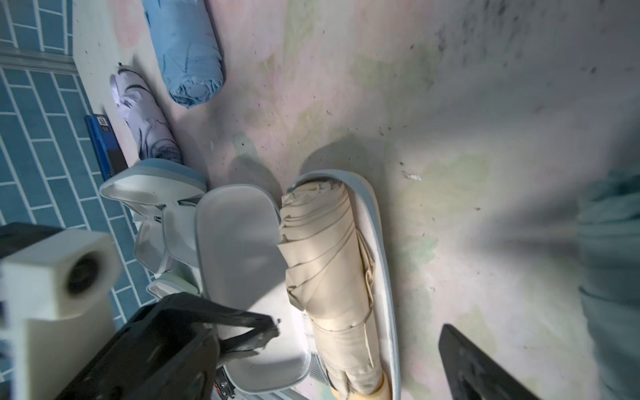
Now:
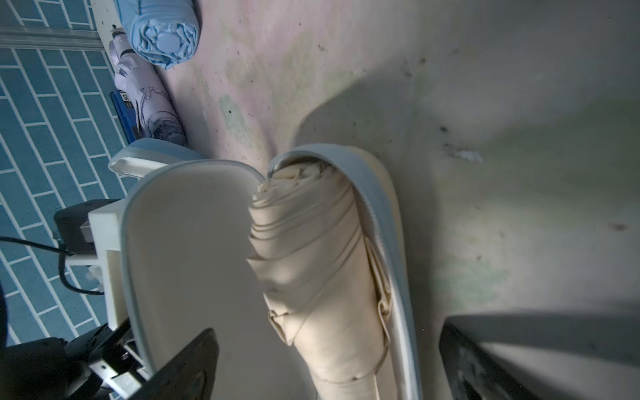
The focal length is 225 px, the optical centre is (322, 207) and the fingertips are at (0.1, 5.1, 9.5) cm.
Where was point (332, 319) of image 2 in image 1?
[338, 279]
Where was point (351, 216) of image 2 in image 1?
[349, 213]
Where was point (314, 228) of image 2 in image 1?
[329, 219]
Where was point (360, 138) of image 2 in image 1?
[352, 167]
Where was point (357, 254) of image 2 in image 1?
[352, 239]
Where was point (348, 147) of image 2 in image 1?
[349, 171]
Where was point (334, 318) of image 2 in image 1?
[339, 278]
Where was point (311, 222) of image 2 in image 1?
[328, 215]
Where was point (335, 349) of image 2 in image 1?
[339, 302]
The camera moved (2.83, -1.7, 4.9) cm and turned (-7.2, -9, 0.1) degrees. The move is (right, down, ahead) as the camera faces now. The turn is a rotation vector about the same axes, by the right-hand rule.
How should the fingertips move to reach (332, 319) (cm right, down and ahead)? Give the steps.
Same point in image 1: (338, 279)
Lens distortion: small
Corrected for the turn = (338, 279) rotated by (7.2, 9, -0.1) degrees = (373, 250)
Parallax in y = 250 - 319 = -69 px
Pixels from centre = 250 - 207 = 43 px
Depth = (focal length * move down - pixels from centre * move ahead) / parallax = (225 * (-1.7) - 43 * 4.9) / (-69) = (-382.5 - 210.7) / (-69) = -593.2 / (-69) = 8.6 cm
Right of the camera ≈ 0.3 cm
Down from the camera ≈ 4.0 cm
From the fingertips = (right, down, depth) - fingertips = (0.3, 4.0, 8.6) - (0.1, 5.1, 9.5) = (0.2, -1.1, -0.9) cm
If I closed now, would that point be between the fingertips? maybe
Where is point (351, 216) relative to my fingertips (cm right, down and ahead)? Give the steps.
Same point in image 1: (349, 213)
Lens distortion: small
Corrected for the turn = (349, 213) rotated by (7.2, 9, -0.1) degrees = (386, 184)
Parallax in x = 386 - 351 = 35 px
Pixels from centre = 386 - 322 = 64 px
Depth = (focal length * move right - pixels from centre * move ahead) / parallax = (225 * 2.83 - 64 * 4.9) / 35 = (636.75 - 313.6) / 35 = 323.15 / 35 = 9.2 cm
Right of the camera = (x - centre x) * depth / focal length = (351 - 322) * 9.2 / 225 = 1.2 cm
Down from the camera = (y - centre y) * depth / focal length = (216 - 207) * 9.2 / 225 = 0.4 cm
From the fingertips = (right, down, depth) - fingertips = (1.2, 0.4, 9.2) - (0.1, 5.1, 9.5) = (1.1, -4.7, -0.3) cm
If I closed now, would that point be between the fingertips? no
